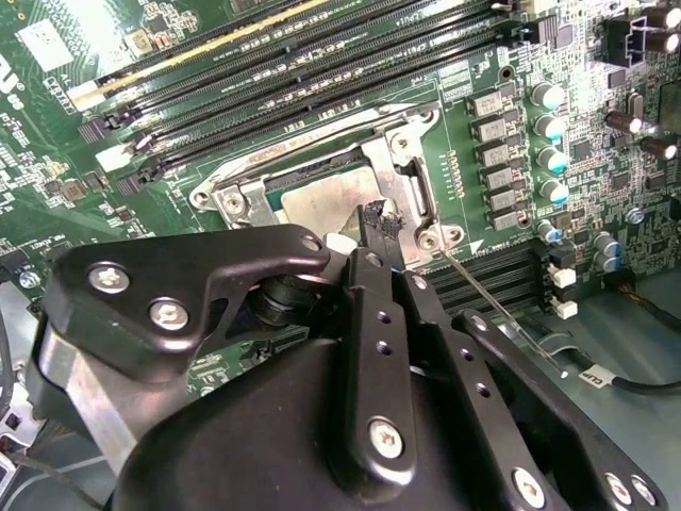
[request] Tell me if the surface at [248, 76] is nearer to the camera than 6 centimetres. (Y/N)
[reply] N
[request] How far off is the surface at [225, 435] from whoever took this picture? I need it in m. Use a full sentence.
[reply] Measured from the camera, the surface at [225, 435] is 0.062 metres away.
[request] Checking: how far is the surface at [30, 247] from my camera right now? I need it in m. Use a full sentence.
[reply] Seen from the camera, the surface at [30, 247] lies at a depth of 0.175 metres.
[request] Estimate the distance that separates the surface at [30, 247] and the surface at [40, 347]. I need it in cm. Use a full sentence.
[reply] A string stretched from the surface at [30, 247] to the surface at [40, 347] would measure 12.7 centimetres.
